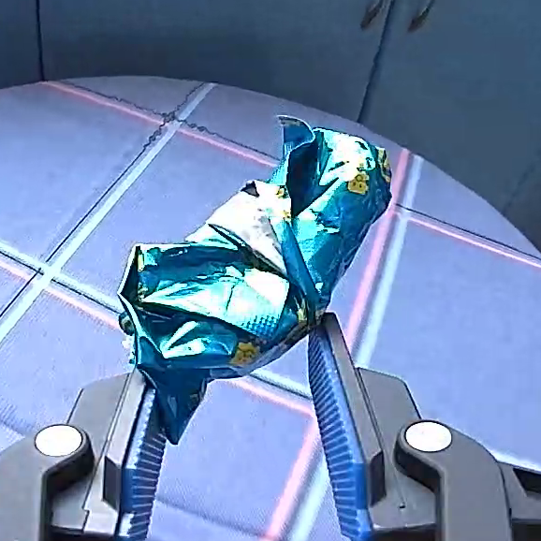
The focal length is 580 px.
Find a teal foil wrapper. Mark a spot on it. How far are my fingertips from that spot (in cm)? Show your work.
Where the fingertips would meet: at (246, 344), depth ≈ 12.9 cm
Teal foil wrapper: at (219, 303), depth ≈ 10.5 cm
Forward = object depth - fingertip depth = 10.5 - 12.9 = -2.4 cm
Right of the fingertips ≈ -0.5 cm
Down from the fingertips ≈ -1.5 cm
Straight-line distance = √(forward² + right² + down²) = √((-2.4)² + (-0.5)² + (-1.5)²) = 2.9 cm
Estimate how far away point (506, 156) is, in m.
0.853
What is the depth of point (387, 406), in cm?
8.8
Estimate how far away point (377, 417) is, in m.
0.085
